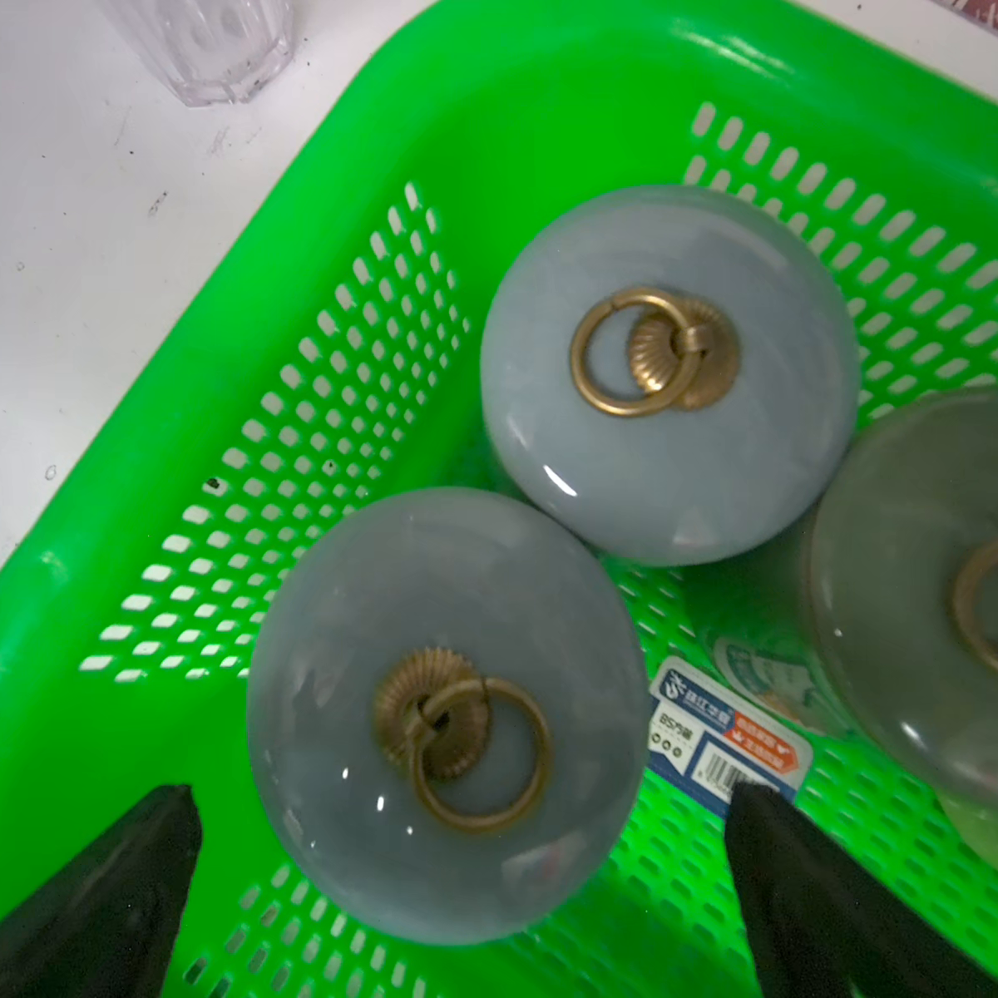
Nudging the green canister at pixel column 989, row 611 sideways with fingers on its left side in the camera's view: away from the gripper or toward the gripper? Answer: away from the gripper
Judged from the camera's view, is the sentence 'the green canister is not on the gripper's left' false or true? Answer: true
